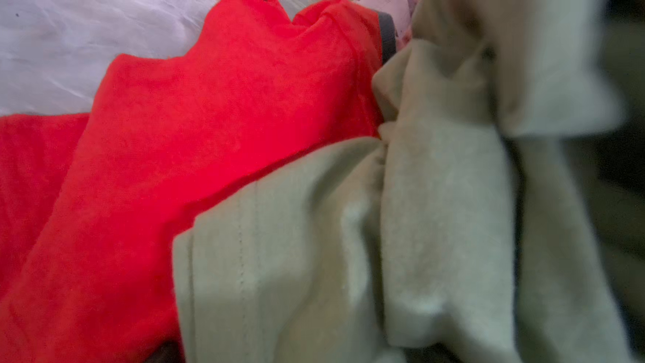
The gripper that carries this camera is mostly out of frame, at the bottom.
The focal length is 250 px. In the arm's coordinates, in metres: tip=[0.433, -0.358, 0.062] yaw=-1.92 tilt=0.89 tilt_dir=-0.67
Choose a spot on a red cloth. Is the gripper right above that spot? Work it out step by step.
Red cloth: pixel (79, 191)
Going straight down, the gripper lands at: (297, 359)
Offset right in the picture ~ -0.087 m
Offset up in the picture ~ 0.059 m
Picture right, in the arm's axes = (cos(yaw), sin(yaw)) = (cos(-1.92), sin(-1.92)) = (-0.342, -0.940)
Picture up, in the arm's axes = (-sin(yaw), cos(yaw)) = (0.940, -0.342)
Move = offset right * picture right + offset up * picture up = -0.087 * (-0.342, -0.940) + 0.059 * (0.940, -0.342) = (0.085, 0.062) m
Target = tip + move = (0.433, -0.358) + (0.085, 0.062) = (0.518, -0.296) m
Distance to move = sqrt(0.085**2 + 0.062**2) = 0.105 m
Lined up (within 0.02 m)? 0.105 >= 0.02, so no
